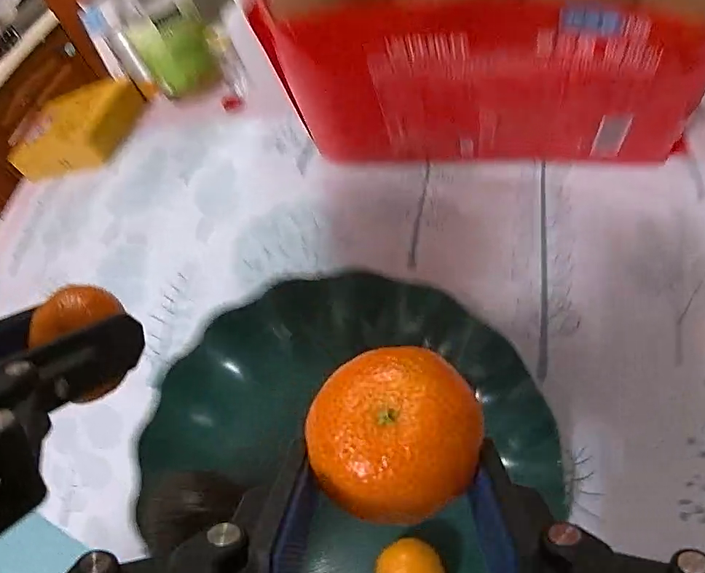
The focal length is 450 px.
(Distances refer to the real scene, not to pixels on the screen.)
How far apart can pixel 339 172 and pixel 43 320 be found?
0.249 m

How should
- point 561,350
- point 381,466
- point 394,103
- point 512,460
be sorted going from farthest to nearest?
1. point 394,103
2. point 561,350
3. point 512,460
4. point 381,466

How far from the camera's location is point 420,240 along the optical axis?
0.289 metres

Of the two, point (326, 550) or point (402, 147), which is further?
point (402, 147)

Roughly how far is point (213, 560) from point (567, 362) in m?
0.222

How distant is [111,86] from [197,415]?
406 mm

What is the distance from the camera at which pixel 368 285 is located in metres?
0.253

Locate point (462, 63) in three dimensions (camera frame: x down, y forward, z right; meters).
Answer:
(-0.124, 0.218, 0.057)

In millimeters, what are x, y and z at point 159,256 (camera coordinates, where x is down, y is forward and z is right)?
(-27, 339, -157)

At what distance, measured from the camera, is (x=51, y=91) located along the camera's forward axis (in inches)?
43.20

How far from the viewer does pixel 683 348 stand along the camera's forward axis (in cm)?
21.4

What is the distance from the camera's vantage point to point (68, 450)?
0.279m

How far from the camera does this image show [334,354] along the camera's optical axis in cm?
25.7

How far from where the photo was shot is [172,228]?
35.0cm

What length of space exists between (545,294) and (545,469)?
0.109 meters

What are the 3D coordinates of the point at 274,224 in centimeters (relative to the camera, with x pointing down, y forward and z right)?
(-4.6, 32.3, -5.7)

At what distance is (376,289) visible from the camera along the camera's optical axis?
0.825ft

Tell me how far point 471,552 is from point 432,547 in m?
0.020

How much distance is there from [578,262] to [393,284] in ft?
0.396

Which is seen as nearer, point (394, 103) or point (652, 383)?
point (652, 383)

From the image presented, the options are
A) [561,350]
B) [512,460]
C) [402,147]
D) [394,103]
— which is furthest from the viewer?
[402,147]

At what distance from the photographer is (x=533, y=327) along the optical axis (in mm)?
244

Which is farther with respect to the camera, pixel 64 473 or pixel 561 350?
pixel 64 473
